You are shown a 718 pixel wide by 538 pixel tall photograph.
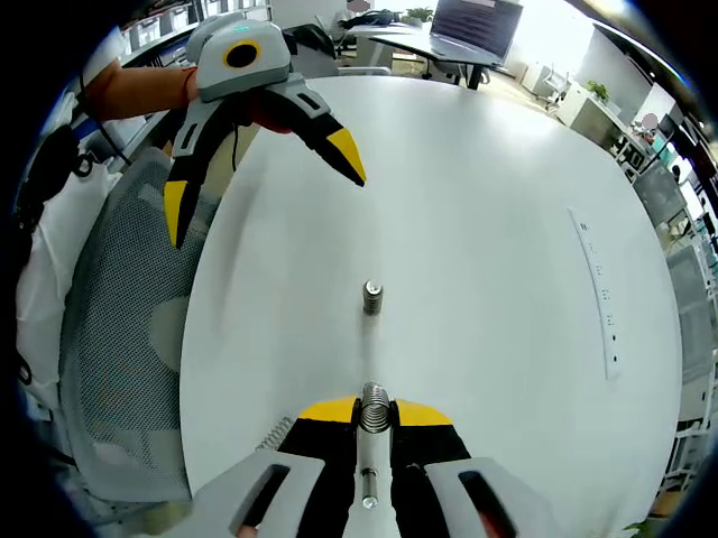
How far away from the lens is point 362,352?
0.719 feet

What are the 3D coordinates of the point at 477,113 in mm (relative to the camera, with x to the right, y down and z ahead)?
(242, -388, 389)

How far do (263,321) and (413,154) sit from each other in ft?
1.014

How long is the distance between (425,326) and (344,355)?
0.083 m

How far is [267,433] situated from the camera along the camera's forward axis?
0.614 feet

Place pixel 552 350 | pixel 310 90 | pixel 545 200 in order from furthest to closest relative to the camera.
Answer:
pixel 545 200
pixel 552 350
pixel 310 90

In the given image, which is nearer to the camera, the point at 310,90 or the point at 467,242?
the point at 310,90

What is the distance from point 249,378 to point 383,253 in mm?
193

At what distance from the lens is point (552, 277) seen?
0.823ft

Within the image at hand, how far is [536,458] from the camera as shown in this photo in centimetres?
17.1

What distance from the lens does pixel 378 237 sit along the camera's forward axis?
0.263 meters

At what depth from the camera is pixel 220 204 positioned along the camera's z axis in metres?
0.283

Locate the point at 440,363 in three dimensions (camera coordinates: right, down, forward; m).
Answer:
(0.069, 0.075, 0.216)

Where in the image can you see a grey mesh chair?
(123, 336)

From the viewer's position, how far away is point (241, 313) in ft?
0.752

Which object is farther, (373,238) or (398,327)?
(373,238)

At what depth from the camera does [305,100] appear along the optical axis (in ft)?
0.476

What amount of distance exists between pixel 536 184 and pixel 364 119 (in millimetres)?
329
